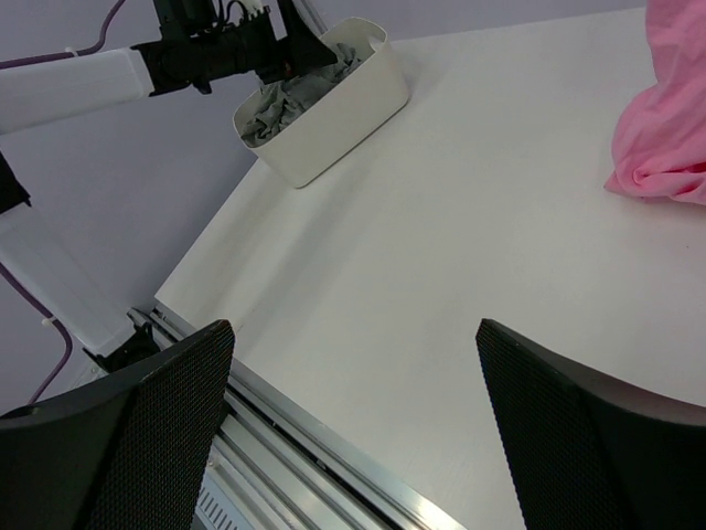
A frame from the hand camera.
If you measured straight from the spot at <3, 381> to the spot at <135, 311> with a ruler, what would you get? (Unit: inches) About 9.1 inches apart.
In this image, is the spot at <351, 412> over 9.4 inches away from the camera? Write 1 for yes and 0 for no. 1
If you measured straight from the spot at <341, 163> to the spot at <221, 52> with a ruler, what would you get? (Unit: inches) Somewhere around 10.8 inches.
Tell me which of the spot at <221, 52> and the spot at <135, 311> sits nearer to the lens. Pretty sure it's the spot at <221, 52>.
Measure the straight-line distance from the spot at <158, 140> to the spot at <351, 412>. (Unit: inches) About 25.0 inches.
